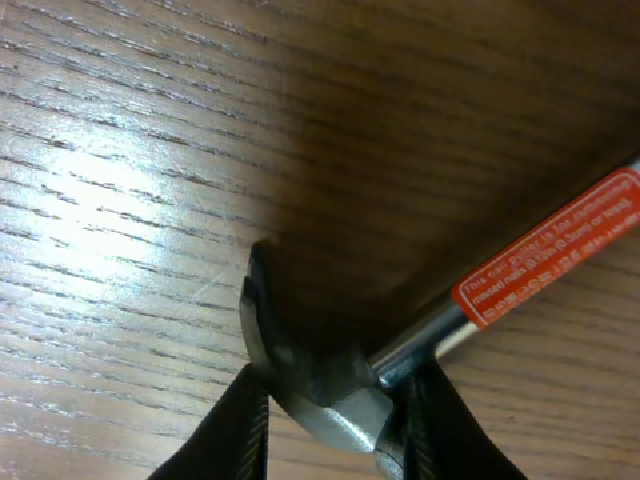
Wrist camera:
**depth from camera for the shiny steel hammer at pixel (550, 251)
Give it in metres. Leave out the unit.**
0.078

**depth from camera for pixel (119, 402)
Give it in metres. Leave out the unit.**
0.104

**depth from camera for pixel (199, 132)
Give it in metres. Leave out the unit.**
0.075

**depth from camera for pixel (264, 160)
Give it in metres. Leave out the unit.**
0.078

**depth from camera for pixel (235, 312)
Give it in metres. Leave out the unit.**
0.093

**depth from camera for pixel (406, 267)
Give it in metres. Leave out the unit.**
0.089

